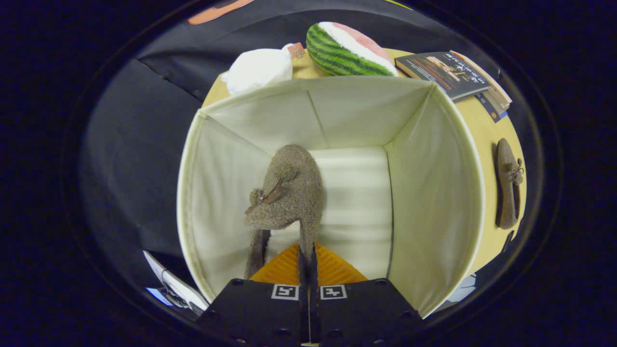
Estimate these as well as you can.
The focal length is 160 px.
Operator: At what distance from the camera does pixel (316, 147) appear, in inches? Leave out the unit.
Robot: 8.6
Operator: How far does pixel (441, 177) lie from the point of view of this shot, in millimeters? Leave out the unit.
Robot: 85
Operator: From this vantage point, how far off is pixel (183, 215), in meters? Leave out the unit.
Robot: 0.080
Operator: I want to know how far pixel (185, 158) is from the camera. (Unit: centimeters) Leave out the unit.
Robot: 8.8
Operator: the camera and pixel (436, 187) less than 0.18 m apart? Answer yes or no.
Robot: Yes
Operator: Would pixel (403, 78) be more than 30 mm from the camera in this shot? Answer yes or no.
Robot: Yes
